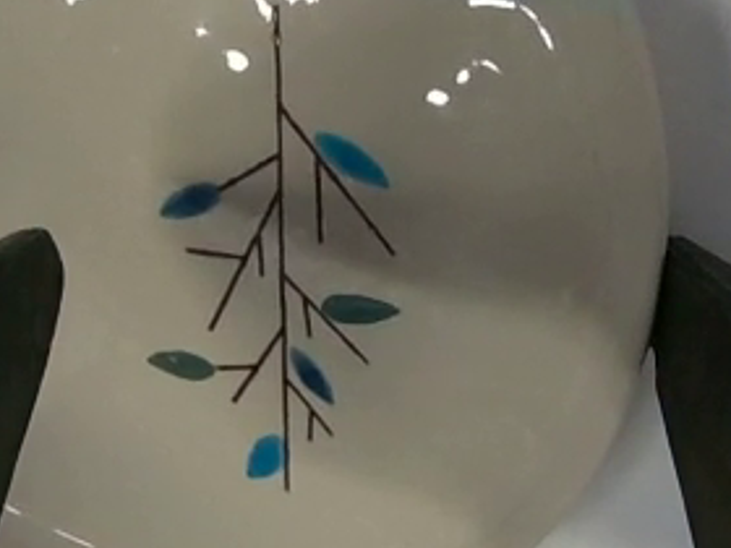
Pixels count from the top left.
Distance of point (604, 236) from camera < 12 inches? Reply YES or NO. YES
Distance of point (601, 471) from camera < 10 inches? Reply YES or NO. YES
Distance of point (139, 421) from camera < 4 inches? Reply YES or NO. NO
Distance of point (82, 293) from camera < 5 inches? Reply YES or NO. NO
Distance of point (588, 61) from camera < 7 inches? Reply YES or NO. YES
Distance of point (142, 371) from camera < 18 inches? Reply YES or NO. YES
